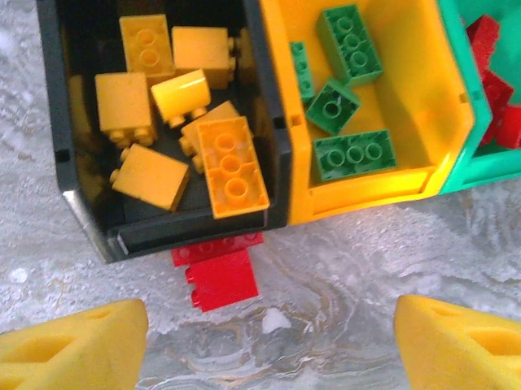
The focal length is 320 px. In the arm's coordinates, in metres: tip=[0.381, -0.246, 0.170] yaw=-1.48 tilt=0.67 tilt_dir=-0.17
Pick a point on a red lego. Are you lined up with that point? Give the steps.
Red lego: at (223, 279)
Going straight down, the gripper lands at: (233, 285)
Error right in the picture ≈ -0.006 m
Error up in the picture ≈ 0.004 m
Picture right, in the arm's axes = (cos(yaw), sin(yaw)) = (cos(-1.48), sin(-1.48)) = (0.091, -0.996)
Picture up, in the arm's axes = (-sin(yaw), cos(yaw)) = (0.996, 0.091)
Move = error right * picture right + error up * picture up = -0.006 * (0.091, -0.996) + 0.004 * (0.996, 0.091) = (0.003, 0.006) m
Target = tip + move = (0.381, -0.246) + (0.003, 0.006) = (0.384, -0.240) m
Length of the move = sqrt(0.003^2 + 0.006^2) = 0.007 m
Lined up (within 0.02 m)? 0.007 < 0.02, so yes
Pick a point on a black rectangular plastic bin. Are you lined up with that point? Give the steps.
Black rectangular plastic bin: at (125, 227)
Going straight down, the gripper lands at: (233, 285)
Error right in the picture ≈ -0.065 m
Error up in the picture ≈ 0.035 m
Picture right, in the arm's axes = (cos(yaw), sin(yaw)) = (cos(-1.48), sin(-1.48)) = (0.091, -0.996)
Picture up, in the arm's axes = (-sin(yaw), cos(yaw)) = (0.996, 0.091)
Move = error right * picture right + error up * picture up = -0.065 * (0.091, -0.996) + 0.035 * (0.996, 0.091) = (0.029, 0.068) m
Target = tip + move = (0.381, -0.246) + (0.029, 0.068) = (0.410, -0.178) m
Length of the move = sqrt(0.029^2 + 0.068^2) = 0.074 m
Lined up (within 0.02 m)? 0.074 >= 0.02, so no
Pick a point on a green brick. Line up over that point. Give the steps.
Green brick: at (348, 45)
Going straight down, the gripper lands at: (233, 285)
Error right in the picture ≈ 0.094 m
Error up in the picture ≈ 0.192 m
Picture right, in the arm's axes = (cos(yaw), sin(yaw)) = (cos(-1.48), sin(-1.48)) = (0.091, -0.996)
Picture up, in the arm's axes = (-sin(yaw), cos(yaw)) = (0.996, 0.091)
Move = error right * picture right + error up * picture up = 0.094 * (0.091, -0.996) + 0.192 * (0.996, 0.091) = (0.200, -0.076) m
Target = tip + move = (0.381, -0.246) + (0.200, -0.076) = (0.581, -0.322) m
Length of the move = sqrt(0.200^2 + (-0.076)^2) = 0.214 m
Lined up to begin with (within 0.02 m)? 0.214 >= 0.02, so no
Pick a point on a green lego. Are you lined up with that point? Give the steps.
Green lego: at (343, 156)
Going straight down, the gripper lands at: (233, 285)
Error right in the picture ≈ 0.082 m
Error up in the picture ≈ 0.092 m
Picture right, in the arm's axes = (cos(yaw), sin(yaw)) = (cos(-1.48), sin(-1.48)) = (0.091, -0.996)
Picture up, in the arm's axes = (-sin(yaw), cos(yaw)) = (0.996, 0.091)
Move = error right * picture right + error up * picture up = 0.082 * (0.091, -0.996) + 0.092 * (0.996, 0.091) = (0.099, -0.073) m
Target = tip + move = (0.381, -0.246) + (0.099, -0.073) = (0.480, -0.319) m
Length of the move = sqrt(0.099^2 + (-0.073)^2) = 0.123 m
Lined up (within 0.02 m)? 0.123 >= 0.02, so no
